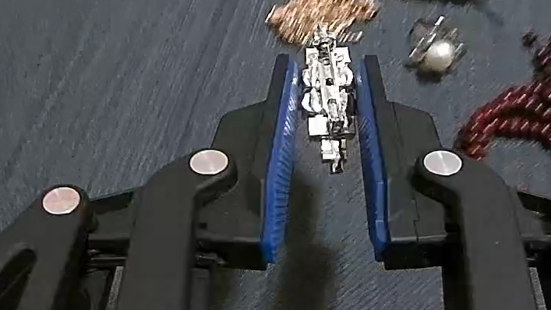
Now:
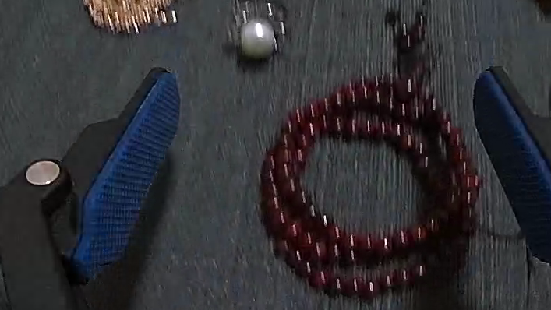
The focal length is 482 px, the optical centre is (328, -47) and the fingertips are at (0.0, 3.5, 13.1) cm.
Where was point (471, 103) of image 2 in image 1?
out of view
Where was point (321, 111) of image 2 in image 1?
[490, 115]
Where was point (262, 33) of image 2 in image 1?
[444, 52]
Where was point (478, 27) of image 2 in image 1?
out of view
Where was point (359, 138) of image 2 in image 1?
[516, 135]
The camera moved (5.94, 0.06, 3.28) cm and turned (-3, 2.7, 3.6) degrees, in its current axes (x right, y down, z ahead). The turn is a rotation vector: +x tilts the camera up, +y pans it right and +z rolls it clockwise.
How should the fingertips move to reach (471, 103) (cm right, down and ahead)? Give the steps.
Match in image 1: out of view, so can't triangulate
Depth by eye ≈ 15.2 cm
Right of the camera ≈ 4.8 cm
Down from the camera ≈ 5.1 cm
Offset = (right, down, depth) - fingertips = (4.8, 5.1, 15.2) - (0.0, 3.5, 13.1) = (4.8, 1.6, 2.1) cm
Would the fingertips close on that exact spot? no
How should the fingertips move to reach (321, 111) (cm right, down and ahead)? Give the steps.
Match in image 1: (490, 115)
Lens distortion: too large to triangulate
Depth by eye ≈ 14.0 cm
Right of the camera ≈ -0.2 cm
Down from the camera ≈ 4.8 cm
Offset = (right, down, depth) - fingertips = (-0.2, 4.8, 14.0) - (0.0, 3.5, 13.1) = (-0.2, 1.3, 0.9) cm
Would the fingertips close on that exact spot? maybe
